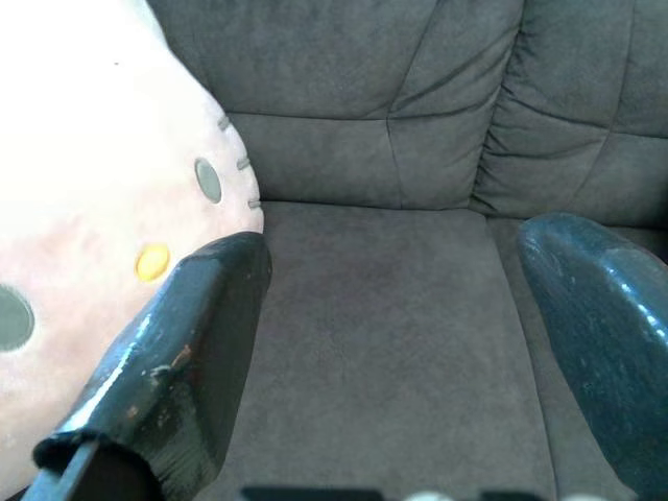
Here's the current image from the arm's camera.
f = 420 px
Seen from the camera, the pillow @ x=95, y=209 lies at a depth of 27.6 cm.
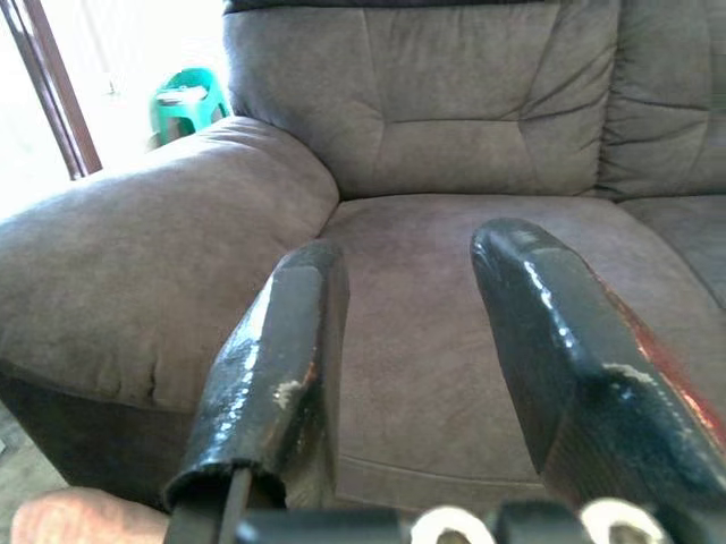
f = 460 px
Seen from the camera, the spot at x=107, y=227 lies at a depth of 41.9 cm.
